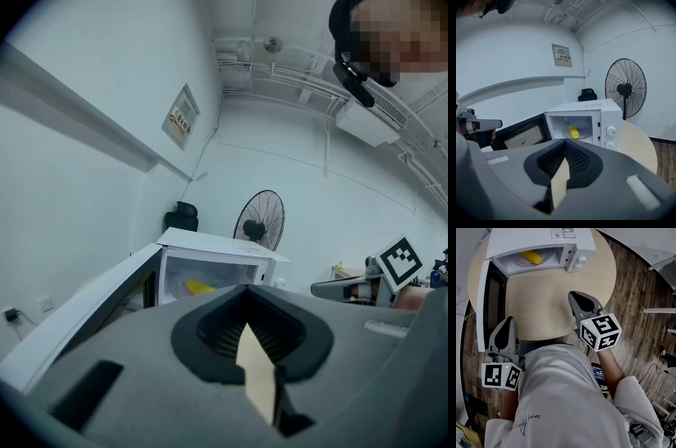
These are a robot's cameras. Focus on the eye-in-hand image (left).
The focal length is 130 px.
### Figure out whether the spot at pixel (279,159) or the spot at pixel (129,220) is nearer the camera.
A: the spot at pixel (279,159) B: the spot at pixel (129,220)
B

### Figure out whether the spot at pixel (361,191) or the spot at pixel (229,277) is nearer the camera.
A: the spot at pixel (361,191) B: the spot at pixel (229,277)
B

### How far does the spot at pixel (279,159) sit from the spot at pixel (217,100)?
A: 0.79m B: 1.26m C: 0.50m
B

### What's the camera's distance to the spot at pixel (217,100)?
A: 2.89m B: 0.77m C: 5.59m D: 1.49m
D

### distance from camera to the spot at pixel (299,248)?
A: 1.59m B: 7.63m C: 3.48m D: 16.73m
A

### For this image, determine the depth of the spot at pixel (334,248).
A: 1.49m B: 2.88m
A

